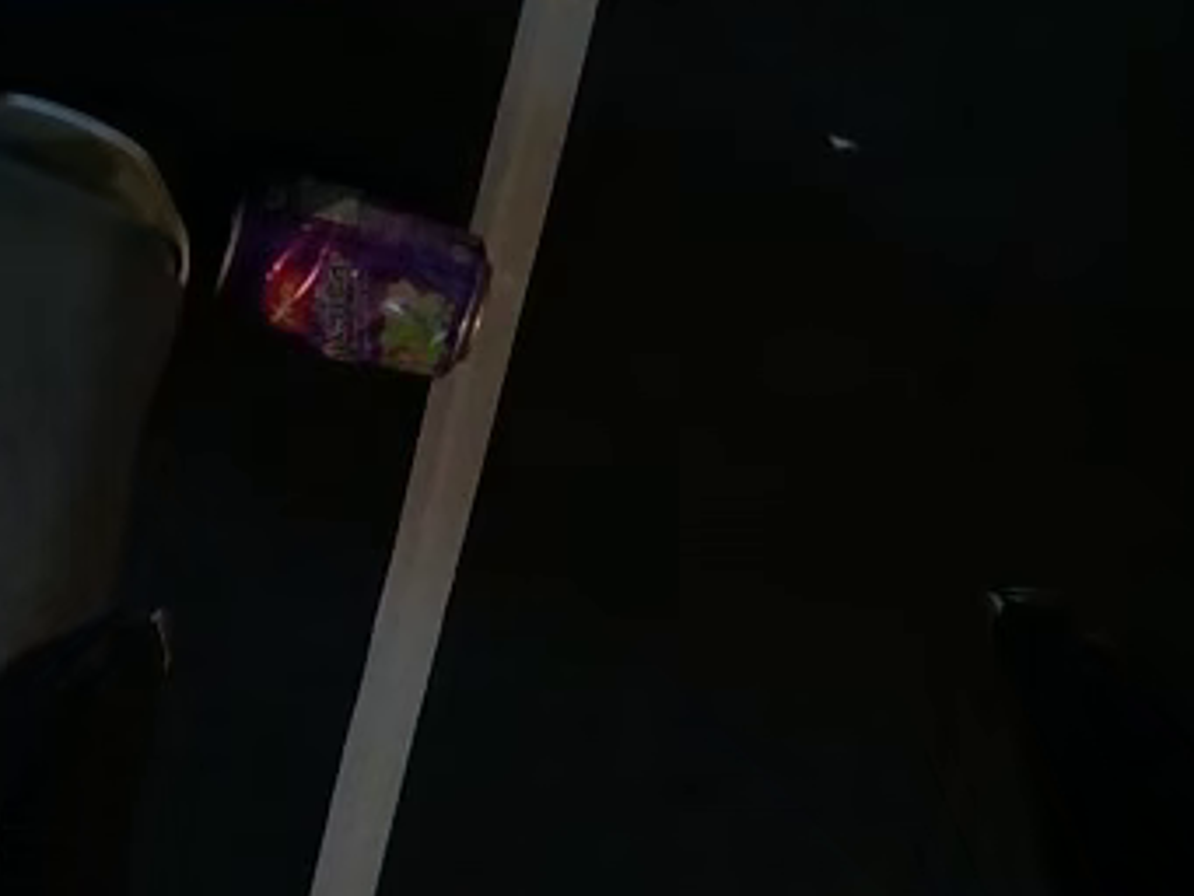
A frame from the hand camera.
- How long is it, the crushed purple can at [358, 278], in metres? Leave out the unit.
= 0.105
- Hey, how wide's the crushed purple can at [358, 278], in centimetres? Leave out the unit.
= 6.5
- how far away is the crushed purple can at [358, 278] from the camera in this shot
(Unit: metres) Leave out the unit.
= 0.553
